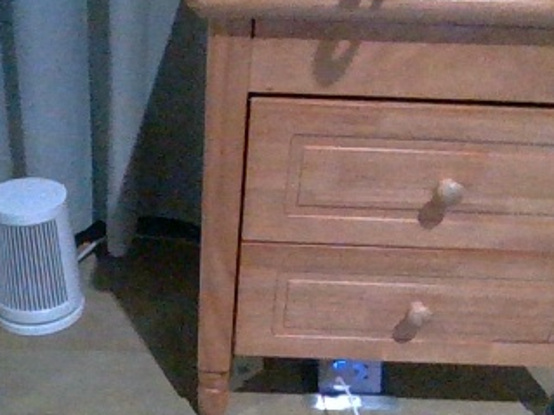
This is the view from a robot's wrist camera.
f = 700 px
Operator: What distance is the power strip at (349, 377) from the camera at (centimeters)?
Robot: 87 cm
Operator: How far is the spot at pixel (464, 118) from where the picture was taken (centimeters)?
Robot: 66 cm
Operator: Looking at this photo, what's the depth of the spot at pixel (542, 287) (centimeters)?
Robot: 75 cm
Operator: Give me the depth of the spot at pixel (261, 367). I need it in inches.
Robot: 35 in
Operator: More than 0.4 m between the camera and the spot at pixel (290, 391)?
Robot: yes
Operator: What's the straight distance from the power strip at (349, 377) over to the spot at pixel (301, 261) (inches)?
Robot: 9 in
